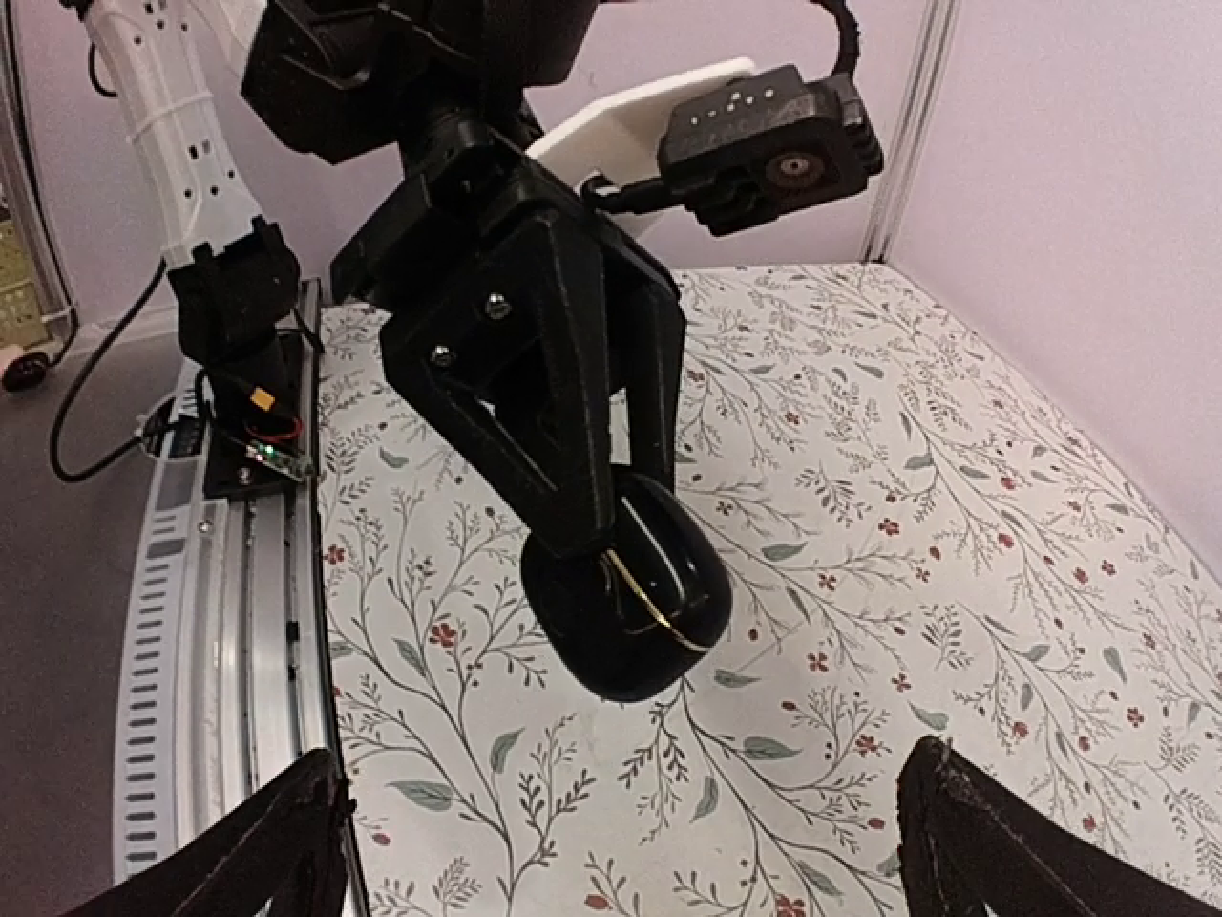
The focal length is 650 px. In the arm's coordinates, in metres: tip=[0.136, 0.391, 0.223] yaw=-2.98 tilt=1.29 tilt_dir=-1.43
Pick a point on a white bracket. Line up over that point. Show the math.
White bracket: at (611, 134)
Spot straight below the gripper: below the image
Error right in the image ≈ -0.005 m
Error up in the image ≈ 0.146 m
Image right, in the arm's axes = (cos(yaw), sin(yaw)) = (cos(-2.98), sin(-2.98)) = (-0.987, -0.161)
Image up, in the arm's axes = (-sin(yaw), cos(yaw)) = (0.161, -0.987)
Move = error right × image right + error up × image up = -0.005 × (-0.987, -0.161) + 0.146 × (0.161, -0.987) = (0.028, -0.143) m
Goal = tip + move = (0.136, 0.391) + (0.028, -0.143) = (0.164, 0.248) m
Length of the move = √(0.028² + (-0.143)²) = 0.146 m
Lined up before moving (within 0.02 m)? 0.146 ≥ 0.02, so no
